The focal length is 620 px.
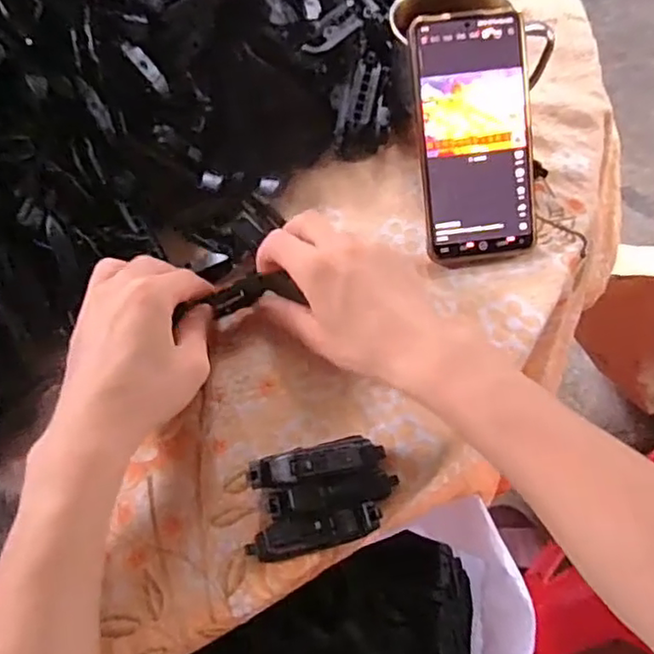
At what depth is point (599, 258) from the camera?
696 mm

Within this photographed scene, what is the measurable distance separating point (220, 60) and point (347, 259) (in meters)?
0.201

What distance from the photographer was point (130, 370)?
330 mm

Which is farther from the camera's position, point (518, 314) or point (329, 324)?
point (518, 314)

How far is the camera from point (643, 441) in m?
1.148

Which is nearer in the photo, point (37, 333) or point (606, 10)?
point (37, 333)

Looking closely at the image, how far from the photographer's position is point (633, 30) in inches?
65.01

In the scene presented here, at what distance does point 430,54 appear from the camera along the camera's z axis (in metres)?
0.417

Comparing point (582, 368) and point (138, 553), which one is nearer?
point (138, 553)

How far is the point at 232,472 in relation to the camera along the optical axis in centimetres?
37.5

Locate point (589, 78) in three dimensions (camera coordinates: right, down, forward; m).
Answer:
(0.233, -0.220, 0.550)

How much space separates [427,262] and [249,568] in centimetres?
23.6

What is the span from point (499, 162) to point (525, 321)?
11.3 centimetres

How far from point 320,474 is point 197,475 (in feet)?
0.278

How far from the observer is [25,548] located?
0.984ft

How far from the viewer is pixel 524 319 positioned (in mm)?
421

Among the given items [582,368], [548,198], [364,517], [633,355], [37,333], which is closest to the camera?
[364,517]

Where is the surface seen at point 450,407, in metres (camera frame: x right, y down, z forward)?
(0.068, 0.045, 0.343)

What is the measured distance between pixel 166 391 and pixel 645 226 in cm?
135.4

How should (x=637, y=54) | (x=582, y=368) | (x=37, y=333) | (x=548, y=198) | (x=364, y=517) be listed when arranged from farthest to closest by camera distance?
(x=637, y=54), (x=582, y=368), (x=548, y=198), (x=37, y=333), (x=364, y=517)

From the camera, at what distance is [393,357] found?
35.4cm

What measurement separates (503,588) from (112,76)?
0.453 meters

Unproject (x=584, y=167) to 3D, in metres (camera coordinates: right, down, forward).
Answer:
(0.203, -0.126, 0.489)
